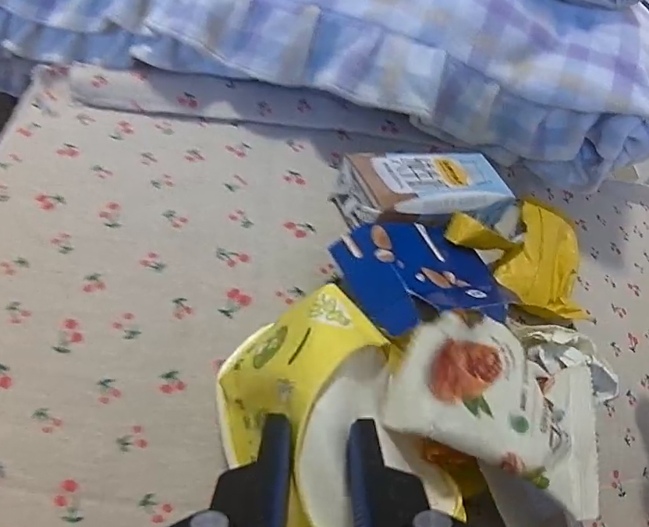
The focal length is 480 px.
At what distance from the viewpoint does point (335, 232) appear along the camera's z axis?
11.56 inches

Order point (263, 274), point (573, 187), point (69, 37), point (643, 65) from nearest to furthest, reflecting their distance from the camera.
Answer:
point (263, 274), point (643, 65), point (69, 37), point (573, 187)

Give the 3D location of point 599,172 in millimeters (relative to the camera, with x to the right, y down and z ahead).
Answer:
(221, -78, 339)

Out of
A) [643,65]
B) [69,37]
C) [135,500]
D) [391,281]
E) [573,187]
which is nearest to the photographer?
[135,500]

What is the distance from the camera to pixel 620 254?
1.269 feet

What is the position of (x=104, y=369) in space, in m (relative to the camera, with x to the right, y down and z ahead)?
(-0.101, 0.047, 0.199)

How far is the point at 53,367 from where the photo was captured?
19.2cm

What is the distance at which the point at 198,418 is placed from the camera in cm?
20.0

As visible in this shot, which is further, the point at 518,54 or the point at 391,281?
the point at 518,54

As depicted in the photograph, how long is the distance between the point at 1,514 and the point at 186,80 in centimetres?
29.9

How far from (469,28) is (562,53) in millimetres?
78

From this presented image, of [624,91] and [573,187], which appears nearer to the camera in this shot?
[624,91]

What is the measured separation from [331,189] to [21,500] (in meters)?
0.254

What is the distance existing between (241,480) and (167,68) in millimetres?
311

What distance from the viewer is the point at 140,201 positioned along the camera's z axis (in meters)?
0.265

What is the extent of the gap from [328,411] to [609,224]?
0.406 metres

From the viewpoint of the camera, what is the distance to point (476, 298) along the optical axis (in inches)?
9.81

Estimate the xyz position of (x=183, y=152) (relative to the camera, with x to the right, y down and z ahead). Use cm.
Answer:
(-9.1, -7.4, 30.0)

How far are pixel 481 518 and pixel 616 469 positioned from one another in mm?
120

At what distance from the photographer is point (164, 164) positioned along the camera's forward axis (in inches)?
11.37

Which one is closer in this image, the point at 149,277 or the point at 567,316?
the point at 149,277

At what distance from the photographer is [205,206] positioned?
277 mm

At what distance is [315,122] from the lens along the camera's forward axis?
34.5 cm
